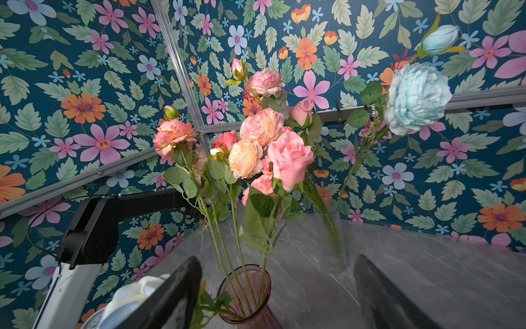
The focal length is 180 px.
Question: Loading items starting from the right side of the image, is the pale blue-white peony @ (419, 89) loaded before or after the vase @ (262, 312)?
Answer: Before

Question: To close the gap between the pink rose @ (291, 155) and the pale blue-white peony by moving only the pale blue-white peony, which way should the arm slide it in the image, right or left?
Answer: Left

